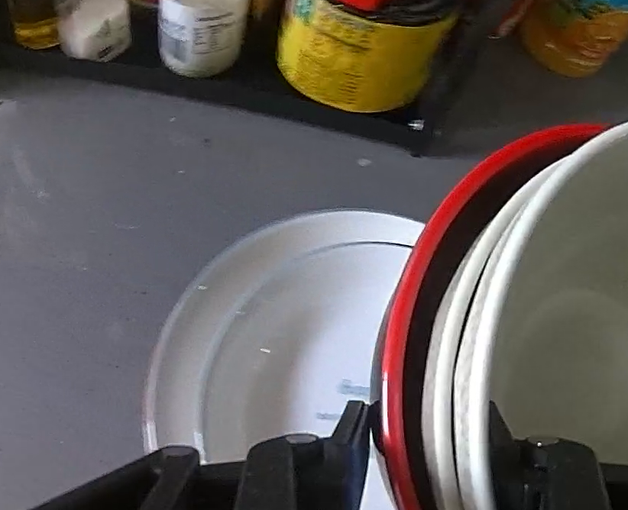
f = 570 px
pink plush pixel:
No pink plush visible
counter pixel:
<11, 259>
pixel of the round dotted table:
Not in view
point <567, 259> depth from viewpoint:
15 centimetres
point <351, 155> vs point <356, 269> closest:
Point <356, 269>
